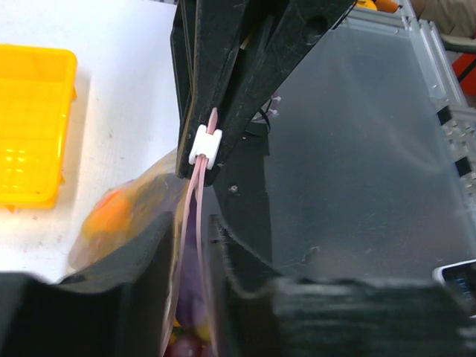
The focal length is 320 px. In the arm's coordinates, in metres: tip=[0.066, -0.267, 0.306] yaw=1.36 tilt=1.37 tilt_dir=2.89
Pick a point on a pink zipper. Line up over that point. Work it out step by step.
Pink zipper: at (200, 172)
Going straight down, the gripper lands at: (155, 301)
Error right in the picture: about -0.001 m
Error up in the picture: about 0.009 m
Picture right, in the arm's axes = (cos(yaw), sin(yaw)) = (cos(1.36), sin(1.36)) = (0.209, 0.978)
Picture up, in the arm's axes = (-sin(yaw), cos(yaw)) = (-0.978, 0.209)
Move = error right * picture right + error up * picture up = -0.001 * (0.209, 0.978) + 0.009 * (-0.978, 0.209) = (-0.009, 0.001) m
Target = tip + move = (0.066, -0.267) + (-0.009, 0.001) = (0.057, -0.266) m
Length of the move = sqrt((-0.009)^2 + 0.001^2) = 0.009 m
Lined up already (within 0.02 m)? 0.009 < 0.02, so yes
